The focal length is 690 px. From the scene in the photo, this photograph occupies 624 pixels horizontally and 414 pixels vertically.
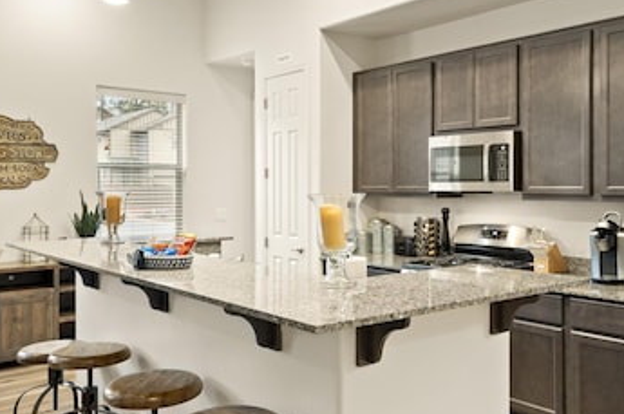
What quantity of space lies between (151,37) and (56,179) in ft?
5.20

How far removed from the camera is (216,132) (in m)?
7.02

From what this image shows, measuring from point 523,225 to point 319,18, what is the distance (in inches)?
86.4

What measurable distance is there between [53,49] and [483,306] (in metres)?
4.92

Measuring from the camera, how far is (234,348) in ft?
8.47

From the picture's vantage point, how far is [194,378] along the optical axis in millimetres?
2677

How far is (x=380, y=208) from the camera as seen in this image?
5689mm

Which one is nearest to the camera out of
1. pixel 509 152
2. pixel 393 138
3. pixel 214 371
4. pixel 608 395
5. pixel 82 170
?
pixel 214 371

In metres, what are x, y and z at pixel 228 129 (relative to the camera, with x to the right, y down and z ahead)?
(-0.84, -0.80, 7.11)

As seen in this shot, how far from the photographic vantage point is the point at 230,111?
7112mm

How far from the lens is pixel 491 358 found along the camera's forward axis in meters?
2.44

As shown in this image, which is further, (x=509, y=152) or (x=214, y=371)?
(x=509, y=152)

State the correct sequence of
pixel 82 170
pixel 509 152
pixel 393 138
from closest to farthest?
1. pixel 509 152
2. pixel 393 138
3. pixel 82 170

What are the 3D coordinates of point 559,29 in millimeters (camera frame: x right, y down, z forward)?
(1500, -1073, 4029)

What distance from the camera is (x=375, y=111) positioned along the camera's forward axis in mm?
5325

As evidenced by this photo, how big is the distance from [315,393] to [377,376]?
0.20 meters

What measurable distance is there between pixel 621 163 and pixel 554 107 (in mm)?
557

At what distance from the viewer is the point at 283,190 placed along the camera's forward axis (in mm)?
5908

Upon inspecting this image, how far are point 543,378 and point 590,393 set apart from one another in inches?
11.5

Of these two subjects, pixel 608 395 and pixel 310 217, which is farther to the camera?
pixel 310 217

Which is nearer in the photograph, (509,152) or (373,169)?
(509,152)

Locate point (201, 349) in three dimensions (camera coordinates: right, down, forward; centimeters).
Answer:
(-44, 57, 282)

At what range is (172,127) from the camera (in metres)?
6.83
